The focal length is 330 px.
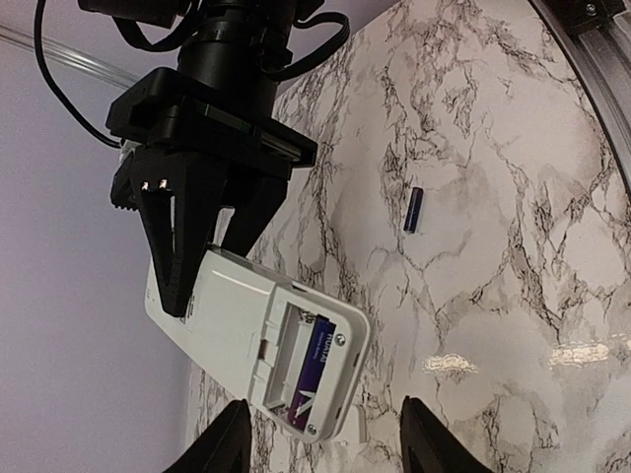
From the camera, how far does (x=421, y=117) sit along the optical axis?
331mm

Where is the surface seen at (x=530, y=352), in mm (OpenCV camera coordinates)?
(140, 73, 185)

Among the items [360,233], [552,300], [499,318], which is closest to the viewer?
[552,300]

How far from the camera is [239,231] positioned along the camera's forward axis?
0.519ft

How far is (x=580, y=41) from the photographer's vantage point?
0.196 metres

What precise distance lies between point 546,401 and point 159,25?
327 mm

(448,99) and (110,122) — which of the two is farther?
(448,99)

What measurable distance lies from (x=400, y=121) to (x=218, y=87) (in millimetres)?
265

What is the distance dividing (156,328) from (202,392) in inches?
6.92

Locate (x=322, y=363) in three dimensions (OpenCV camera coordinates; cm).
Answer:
(0.0, 3.9, 10.5)

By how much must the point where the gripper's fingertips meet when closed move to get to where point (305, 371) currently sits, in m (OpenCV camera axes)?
(-0.007, -0.009, 0.016)

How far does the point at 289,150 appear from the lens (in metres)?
0.171

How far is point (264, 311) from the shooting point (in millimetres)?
118

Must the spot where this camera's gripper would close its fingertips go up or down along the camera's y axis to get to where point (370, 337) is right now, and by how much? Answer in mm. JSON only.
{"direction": "up", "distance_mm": 22}

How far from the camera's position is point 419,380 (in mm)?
245

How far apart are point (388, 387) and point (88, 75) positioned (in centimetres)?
89.8

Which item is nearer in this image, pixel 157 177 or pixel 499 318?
pixel 157 177

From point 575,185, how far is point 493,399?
163mm

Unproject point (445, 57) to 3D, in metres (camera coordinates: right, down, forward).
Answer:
(0.143, -0.215, 0.326)

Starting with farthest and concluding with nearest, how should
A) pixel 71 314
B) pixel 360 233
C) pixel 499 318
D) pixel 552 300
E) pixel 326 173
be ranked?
1. pixel 71 314
2. pixel 326 173
3. pixel 360 233
4. pixel 499 318
5. pixel 552 300

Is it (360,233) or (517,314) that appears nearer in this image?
(517,314)

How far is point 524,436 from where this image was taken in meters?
0.167

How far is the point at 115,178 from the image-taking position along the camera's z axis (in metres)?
0.201

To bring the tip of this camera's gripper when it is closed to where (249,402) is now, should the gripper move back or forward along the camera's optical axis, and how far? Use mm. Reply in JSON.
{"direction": "forward", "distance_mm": 28}

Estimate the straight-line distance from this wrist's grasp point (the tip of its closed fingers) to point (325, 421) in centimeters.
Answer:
1.2

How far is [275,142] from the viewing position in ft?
0.527

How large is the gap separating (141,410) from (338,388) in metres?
0.653
